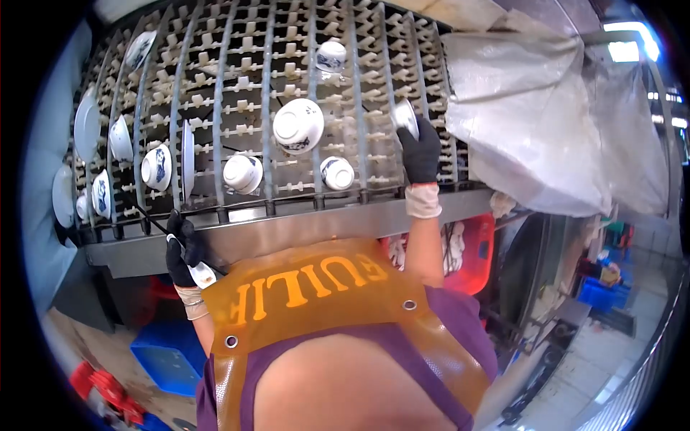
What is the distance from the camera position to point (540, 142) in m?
0.54

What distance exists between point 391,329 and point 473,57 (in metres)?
0.79

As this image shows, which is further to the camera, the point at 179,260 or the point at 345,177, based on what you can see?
the point at 345,177

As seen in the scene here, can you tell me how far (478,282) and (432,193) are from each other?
71.9 centimetres

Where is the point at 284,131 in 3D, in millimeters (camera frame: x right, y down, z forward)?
(-144, -154, 377)

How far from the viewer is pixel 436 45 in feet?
1.76

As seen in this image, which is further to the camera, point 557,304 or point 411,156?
point 557,304

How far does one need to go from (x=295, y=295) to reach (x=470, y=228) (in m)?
0.93

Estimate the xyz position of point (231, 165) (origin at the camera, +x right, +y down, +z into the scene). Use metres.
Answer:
(-0.241, -0.090, 0.356)

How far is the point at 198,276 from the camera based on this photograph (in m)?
0.31

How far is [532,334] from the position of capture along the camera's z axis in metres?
1.28

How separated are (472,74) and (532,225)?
1326 mm

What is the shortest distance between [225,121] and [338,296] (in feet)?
2.50

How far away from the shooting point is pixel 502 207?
0.65 metres

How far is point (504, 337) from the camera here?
150.0cm

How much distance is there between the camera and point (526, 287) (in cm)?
134.9

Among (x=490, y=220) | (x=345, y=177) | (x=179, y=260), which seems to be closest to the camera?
(x=179, y=260)

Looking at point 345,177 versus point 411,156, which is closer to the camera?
point 411,156

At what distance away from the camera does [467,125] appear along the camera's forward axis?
0.54m

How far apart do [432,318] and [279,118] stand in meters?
0.41

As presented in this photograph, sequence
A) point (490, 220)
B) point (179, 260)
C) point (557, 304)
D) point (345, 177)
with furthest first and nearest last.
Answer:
point (557, 304)
point (490, 220)
point (345, 177)
point (179, 260)

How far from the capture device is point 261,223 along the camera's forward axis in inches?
15.31

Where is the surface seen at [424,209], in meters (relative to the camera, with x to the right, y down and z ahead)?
(0.112, -0.008, 0.381)
